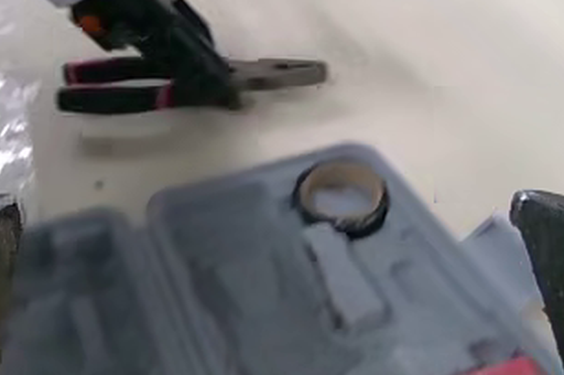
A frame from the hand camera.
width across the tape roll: 4.4 cm
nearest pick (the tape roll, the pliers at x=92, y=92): the tape roll
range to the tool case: 27.7 cm
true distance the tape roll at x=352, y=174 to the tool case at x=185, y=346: 12.5 cm
